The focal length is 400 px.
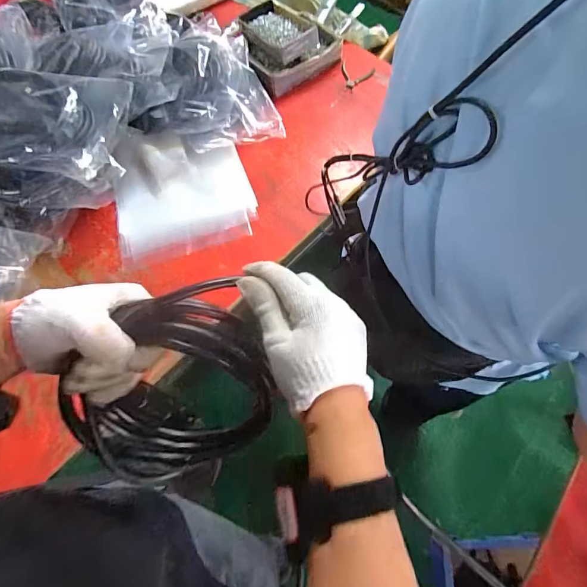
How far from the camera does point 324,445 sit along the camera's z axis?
325 mm

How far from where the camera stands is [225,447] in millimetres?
497

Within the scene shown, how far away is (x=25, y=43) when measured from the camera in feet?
2.79

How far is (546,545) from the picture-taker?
0.64 m

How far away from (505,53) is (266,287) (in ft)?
0.86

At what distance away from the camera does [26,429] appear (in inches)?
29.70

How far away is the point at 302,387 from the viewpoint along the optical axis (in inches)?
13.30

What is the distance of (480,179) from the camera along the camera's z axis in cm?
29.0

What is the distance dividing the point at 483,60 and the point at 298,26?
90.5 centimetres

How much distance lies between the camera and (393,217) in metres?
0.46

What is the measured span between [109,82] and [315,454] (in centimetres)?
83.6

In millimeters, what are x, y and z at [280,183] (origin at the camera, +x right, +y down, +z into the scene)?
(-24, -256, 883)

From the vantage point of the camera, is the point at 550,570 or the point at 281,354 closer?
the point at 281,354

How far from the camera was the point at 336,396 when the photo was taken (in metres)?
0.34

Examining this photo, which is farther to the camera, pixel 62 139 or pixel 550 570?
pixel 62 139

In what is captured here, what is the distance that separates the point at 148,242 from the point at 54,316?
56.7 cm

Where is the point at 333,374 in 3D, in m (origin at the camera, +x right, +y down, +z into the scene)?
(0.036, 0.060, 0.332)

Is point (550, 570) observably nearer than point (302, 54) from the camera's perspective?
Yes

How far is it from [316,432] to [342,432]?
0.02m

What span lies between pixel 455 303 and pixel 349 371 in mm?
154

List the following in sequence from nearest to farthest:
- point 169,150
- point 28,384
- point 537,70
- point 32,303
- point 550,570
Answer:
point 537,70, point 32,303, point 550,570, point 28,384, point 169,150

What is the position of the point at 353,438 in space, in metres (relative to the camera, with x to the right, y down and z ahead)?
(0.050, 0.106, 0.325)

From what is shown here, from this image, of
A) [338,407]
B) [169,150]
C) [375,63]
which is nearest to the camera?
[338,407]
